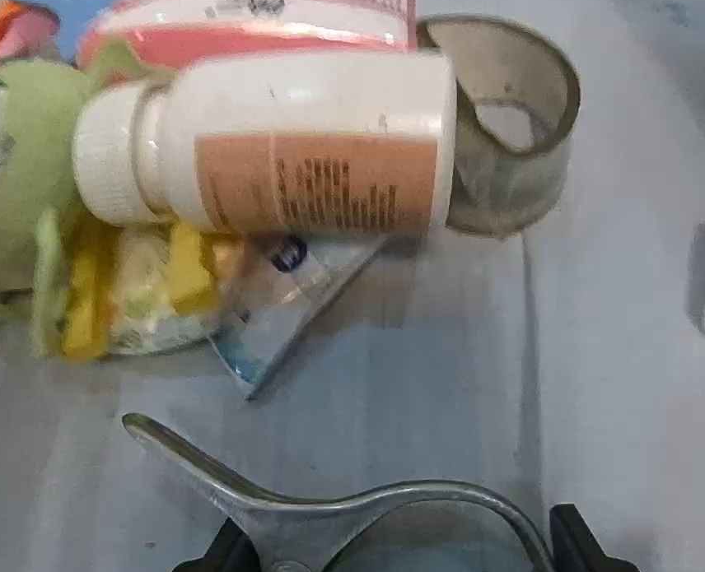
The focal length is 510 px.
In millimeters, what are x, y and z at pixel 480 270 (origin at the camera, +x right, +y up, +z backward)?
(42, 6, -165)

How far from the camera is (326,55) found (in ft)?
0.407

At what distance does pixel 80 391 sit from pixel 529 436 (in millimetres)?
146

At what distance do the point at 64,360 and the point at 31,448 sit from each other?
0.112 ft

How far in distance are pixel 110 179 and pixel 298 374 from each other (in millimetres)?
79

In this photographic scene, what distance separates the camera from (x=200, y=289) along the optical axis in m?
0.136

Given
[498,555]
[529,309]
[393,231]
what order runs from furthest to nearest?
[529,309]
[393,231]
[498,555]

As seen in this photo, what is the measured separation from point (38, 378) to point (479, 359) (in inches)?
6.14

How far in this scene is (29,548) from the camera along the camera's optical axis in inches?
4.83

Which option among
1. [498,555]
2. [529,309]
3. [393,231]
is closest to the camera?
[498,555]

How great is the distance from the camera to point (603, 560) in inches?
3.05

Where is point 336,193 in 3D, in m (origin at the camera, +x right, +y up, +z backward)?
(-0.004, 0.022, -0.122)

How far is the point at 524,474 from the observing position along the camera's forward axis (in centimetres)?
12.3

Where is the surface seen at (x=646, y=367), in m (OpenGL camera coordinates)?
(0.090, -0.022, -0.137)

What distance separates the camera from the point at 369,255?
15.9 centimetres

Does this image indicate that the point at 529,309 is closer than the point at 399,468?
No

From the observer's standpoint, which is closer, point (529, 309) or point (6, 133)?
point (6, 133)

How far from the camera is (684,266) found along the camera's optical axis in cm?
15.9

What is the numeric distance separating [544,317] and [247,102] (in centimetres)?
10.7

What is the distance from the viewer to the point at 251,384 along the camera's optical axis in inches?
5.72

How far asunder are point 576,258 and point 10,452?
8.31 inches

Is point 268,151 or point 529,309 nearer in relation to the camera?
point 268,151

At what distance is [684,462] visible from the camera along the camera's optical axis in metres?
0.117
